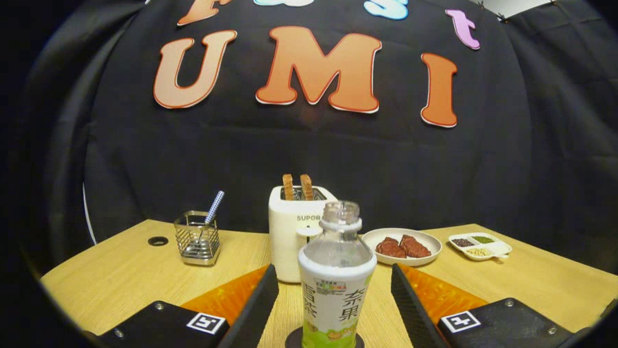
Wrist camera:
At what distance from the camera does the small divided dish near (x=479, y=245) appear in inches? Format: JSON
Answer: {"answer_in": 15.8}
Does the spot at pixel (x=417, y=175) appear closer to the camera than the white toaster near (x=292, y=233) in this picture? Format: JSON
Answer: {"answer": false}
Estimate depth: the spot at pixel (x=283, y=30). [inches] Format: JSON
Answer: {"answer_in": 21.5}
How much deeper does the spot at pixel (x=461, y=120) sit in the image than the spot at pixel (x=191, y=294) in inches? Format: JSON
Answer: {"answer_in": 14.8}
For my depth test, please say which of the spot at pixel (x=190, y=282) and the spot at pixel (x=311, y=156) is the farther object. Format: JSON
Answer: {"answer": "spot at pixel (x=311, y=156)"}
how far away is the spot at pixel (x=291, y=148) from the camera in this shot
[inches] Format: JSON
Answer: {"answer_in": 23.2}
